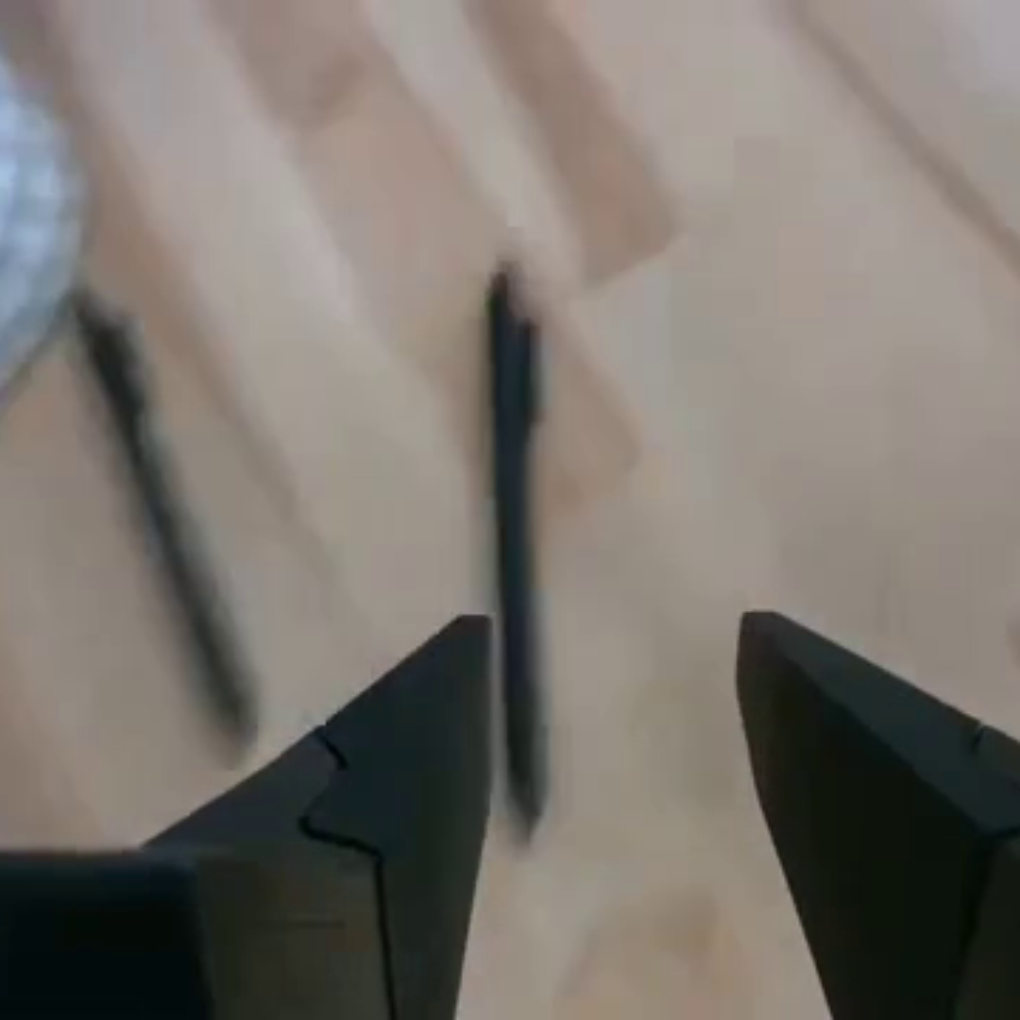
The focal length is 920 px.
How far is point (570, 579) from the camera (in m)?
0.231
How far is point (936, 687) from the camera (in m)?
0.211
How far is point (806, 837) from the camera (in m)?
0.087
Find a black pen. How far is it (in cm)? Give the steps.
Pixel: (511, 327)
Endpoints: (512, 278), (525, 834)
Apparent size = √((525 − 512)² + (834 − 278)²) = 556 px
True size ≈ 14.3 cm
Depth = focal length × true size / apparent size = 920 × 14.3 / 556 = 23.7 cm
